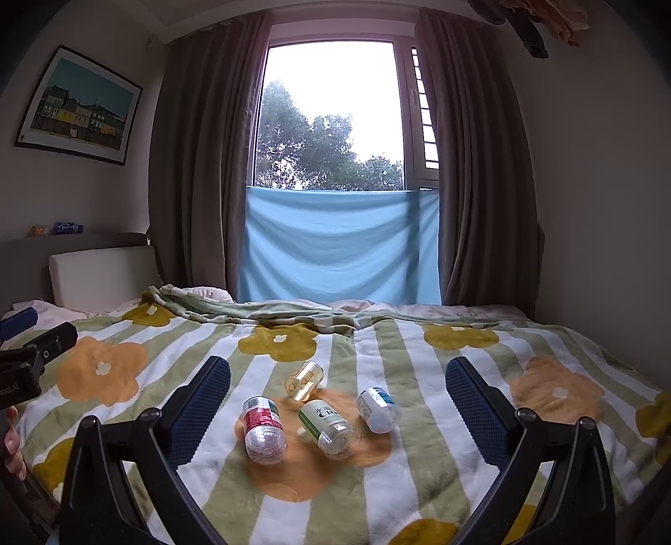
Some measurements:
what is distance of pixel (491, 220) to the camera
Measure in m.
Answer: 1.077 m
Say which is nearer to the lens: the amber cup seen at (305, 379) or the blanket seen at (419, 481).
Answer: the blanket
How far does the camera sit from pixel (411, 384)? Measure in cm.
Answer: 54.8 cm
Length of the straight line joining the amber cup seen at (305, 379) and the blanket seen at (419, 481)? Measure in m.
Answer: 0.304 m
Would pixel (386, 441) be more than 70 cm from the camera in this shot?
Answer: no
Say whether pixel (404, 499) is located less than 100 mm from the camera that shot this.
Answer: no
